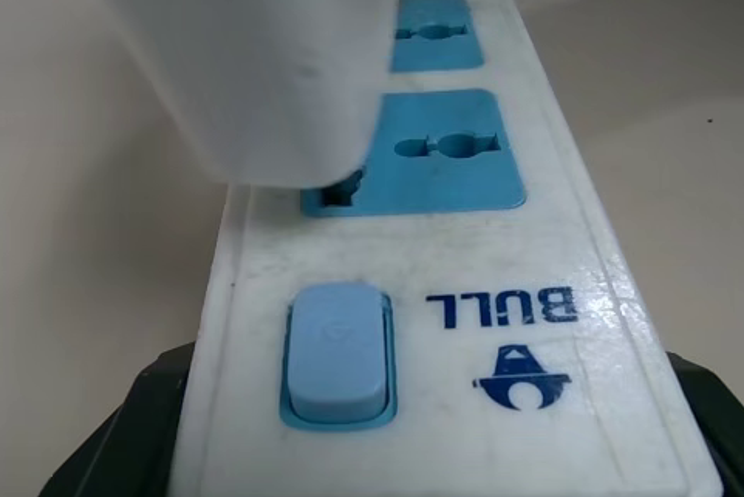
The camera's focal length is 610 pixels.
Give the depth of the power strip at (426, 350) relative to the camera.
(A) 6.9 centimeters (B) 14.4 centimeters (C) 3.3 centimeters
A
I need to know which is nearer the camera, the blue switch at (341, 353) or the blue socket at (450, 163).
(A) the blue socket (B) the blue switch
B
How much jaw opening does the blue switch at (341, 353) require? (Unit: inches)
0.5 inches
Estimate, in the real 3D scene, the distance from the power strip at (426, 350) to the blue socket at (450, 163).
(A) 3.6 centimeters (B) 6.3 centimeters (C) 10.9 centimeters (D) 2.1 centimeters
A
